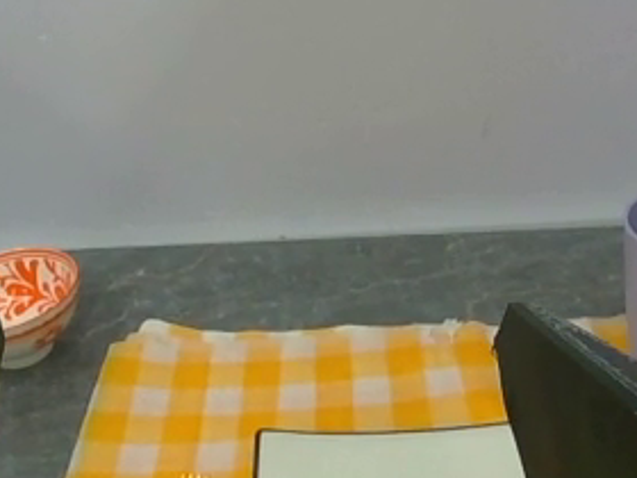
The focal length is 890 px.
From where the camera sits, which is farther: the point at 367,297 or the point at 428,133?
the point at 428,133

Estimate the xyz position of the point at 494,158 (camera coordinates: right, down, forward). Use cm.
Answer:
(15.1, -7.0, 77.7)

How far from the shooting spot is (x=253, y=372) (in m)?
0.634

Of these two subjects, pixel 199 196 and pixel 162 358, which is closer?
pixel 162 358

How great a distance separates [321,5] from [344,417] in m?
0.330

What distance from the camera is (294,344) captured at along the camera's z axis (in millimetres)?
656

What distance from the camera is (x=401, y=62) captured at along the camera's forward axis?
73.5 cm

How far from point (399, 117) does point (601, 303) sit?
0.734 feet

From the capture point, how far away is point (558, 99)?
747mm

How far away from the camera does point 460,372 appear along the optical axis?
0.610 m

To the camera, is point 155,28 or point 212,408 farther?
point 155,28

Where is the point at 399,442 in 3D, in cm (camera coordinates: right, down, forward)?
(4.8, 12.2, 54.6)

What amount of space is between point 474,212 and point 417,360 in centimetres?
21.9

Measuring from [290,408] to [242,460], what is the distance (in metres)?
0.055

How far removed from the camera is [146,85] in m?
0.754

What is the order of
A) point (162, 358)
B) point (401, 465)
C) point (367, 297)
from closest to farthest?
point (401, 465)
point (162, 358)
point (367, 297)

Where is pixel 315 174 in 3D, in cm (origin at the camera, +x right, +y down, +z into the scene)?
(-0.4, -5.8, 79.2)

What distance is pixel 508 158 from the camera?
0.776 metres

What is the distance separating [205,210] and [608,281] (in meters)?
0.350

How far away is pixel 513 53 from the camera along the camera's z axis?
72.9cm

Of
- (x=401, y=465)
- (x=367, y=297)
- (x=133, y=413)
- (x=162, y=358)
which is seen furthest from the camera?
(x=367, y=297)

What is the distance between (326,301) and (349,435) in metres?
0.172

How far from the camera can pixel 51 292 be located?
2.287 ft
